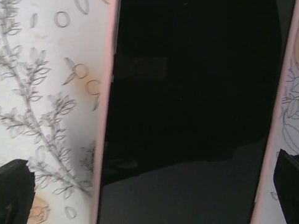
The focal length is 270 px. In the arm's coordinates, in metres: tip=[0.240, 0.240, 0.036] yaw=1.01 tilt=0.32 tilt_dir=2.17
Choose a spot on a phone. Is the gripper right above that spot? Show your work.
Phone: at (193, 70)
Going straight down, the gripper lands at: (153, 144)
Gap right in the picture ≈ 0.018 m
Gap up in the picture ≈ 0.034 m
Picture right, in the arm's axes = (cos(yaw), sin(yaw)) = (cos(1.01), sin(1.01)) = (0.532, 0.847)
Picture up, in the arm's axes = (-sin(yaw), cos(yaw)) = (-0.847, 0.532)
Move = gap right · picture right + gap up · picture up = 0.018 · (0.532, 0.847) + 0.034 · (-0.847, 0.532) = (-0.019, 0.033) m
New position = tip + move = (0.240, 0.240) + (-0.019, 0.033) = (0.221, 0.273) m
Distance to move = √((-0.019)² + 0.033²) = 0.038 m
Lined up (within 0.02 m)? 0.038 ≥ 0.02, so no
